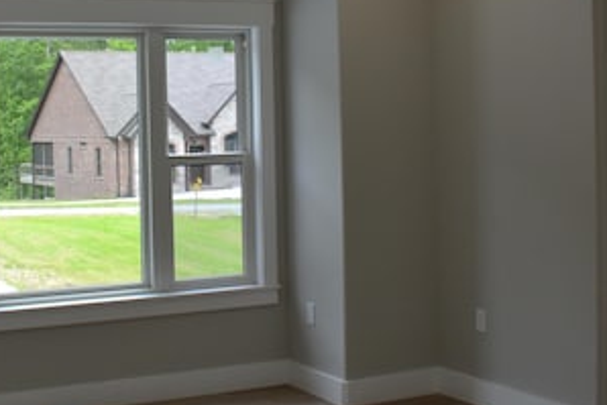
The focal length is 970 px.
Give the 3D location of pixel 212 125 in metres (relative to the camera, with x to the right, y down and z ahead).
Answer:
(-0.52, -0.44, 5.50)

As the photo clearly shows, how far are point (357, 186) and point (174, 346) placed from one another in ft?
4.39

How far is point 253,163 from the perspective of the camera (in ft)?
18.3

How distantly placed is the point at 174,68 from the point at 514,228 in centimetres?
200

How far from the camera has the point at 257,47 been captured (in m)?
5.46

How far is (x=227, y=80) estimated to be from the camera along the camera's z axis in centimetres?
553

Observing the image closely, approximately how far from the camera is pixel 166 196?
5.35 meters

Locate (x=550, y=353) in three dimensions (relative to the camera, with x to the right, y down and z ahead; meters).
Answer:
(1.15, 0.71, 4.82)

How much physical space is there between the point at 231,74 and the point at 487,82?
4.72ft

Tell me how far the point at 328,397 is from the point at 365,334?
401mm

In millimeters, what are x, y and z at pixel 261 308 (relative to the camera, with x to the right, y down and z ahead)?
(-244, 604, 5589)

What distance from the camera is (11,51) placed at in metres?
4.92

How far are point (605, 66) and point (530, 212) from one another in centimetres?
408

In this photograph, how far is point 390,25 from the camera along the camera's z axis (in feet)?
17.0

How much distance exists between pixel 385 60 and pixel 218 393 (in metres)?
2.05

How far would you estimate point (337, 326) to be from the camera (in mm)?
5251

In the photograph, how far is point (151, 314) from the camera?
5.24m

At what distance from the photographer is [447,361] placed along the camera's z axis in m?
5.48
